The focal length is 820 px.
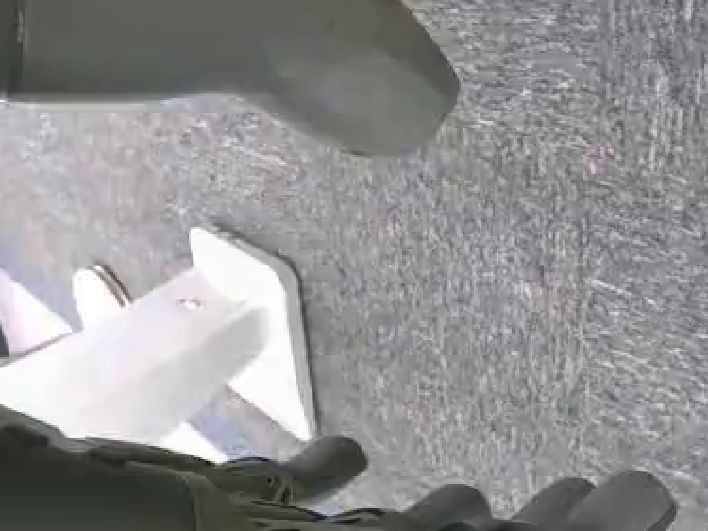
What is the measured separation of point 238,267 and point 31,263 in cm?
158.1

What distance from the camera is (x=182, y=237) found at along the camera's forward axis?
175.8 cm

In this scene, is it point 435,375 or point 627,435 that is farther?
point 435,375

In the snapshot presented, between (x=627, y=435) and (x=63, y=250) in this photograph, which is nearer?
(x=627, y=435)

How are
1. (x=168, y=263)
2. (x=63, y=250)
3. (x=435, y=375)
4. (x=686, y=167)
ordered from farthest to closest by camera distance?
1. (x=63, y=250)
2. (x=168, y=263)
3. (x=435, y=375)
4. (x=686, y=167)

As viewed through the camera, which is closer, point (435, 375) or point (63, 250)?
point (435, 375)

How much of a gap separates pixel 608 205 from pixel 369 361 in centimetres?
59.7

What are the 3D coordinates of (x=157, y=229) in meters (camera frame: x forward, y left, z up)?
(1.860, 0.423, 0.077)

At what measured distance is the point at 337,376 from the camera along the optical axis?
143.9 centimetres

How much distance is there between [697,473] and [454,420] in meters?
0.418

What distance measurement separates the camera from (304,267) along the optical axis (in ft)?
4.570

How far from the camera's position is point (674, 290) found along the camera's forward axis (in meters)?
0.802

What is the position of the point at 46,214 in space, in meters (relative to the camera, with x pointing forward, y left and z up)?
(2.493, 0.882, 0.145)

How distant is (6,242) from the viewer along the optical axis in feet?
9.756

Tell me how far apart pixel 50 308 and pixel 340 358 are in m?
1.710

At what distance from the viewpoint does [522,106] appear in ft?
2.940

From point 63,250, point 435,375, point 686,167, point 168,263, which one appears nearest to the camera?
point 686,167

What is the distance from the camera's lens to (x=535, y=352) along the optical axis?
100.8 centimetres

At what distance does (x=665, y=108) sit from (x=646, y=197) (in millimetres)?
93

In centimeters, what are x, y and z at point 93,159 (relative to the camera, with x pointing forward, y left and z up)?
(201.7, 60.5, 24.7)

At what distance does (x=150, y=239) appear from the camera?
1.905 metres

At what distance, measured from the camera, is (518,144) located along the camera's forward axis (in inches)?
36.09

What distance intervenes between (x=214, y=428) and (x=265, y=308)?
1.958 ft
